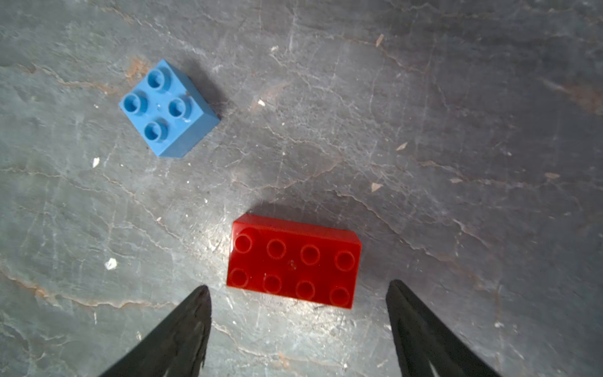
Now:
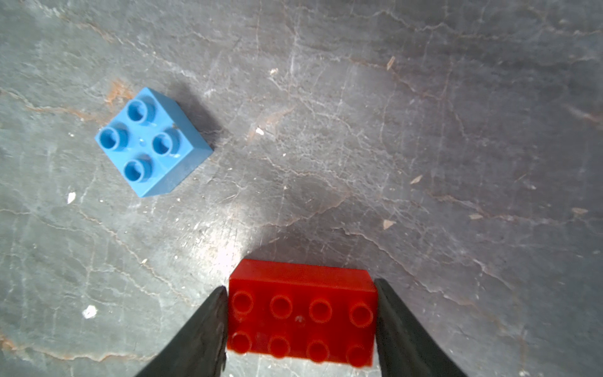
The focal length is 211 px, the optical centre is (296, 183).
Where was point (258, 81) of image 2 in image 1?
[260, 58]
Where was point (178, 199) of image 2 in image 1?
[189, 163]
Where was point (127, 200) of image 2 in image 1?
[145, 164]
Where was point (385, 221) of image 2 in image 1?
[373, 184]
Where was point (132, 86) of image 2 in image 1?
[149, 62]
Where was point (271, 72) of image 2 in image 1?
[272, 49]
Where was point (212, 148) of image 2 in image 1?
[219, 118]
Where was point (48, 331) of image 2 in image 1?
[75, 280]
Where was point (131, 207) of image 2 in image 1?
[148, 171]
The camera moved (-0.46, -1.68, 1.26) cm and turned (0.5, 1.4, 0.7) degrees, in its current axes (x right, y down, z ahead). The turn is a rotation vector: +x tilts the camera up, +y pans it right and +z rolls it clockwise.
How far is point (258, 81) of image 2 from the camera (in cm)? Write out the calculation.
Same point in image 1: (260, 58)
Lens distortion: small, but non-square pixels can throw off triangulation
Estimated depth ≈ 10.5 cm
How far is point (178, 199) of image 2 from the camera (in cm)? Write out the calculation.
Same point in image 1: (189, 163)
Lens distortion: small
With the camera's turn undone = (189, 163) rotated by (-0.5, -1.4, -0.7) degrees = (182, 166)
Shift in y = 166 − 199 = -33 px
Pixels from centre = 166 − 183 = -17 px
Depth = (focal length × move down − pixels from centre × move ahead) ÷ shift = (211 × (-1.68) − (-17) × 1.26) ÷ (-33) = (-354.48 − (-21.42)) ÷ (-33) = -333.06 ÷ (-33) = 10.1 cm
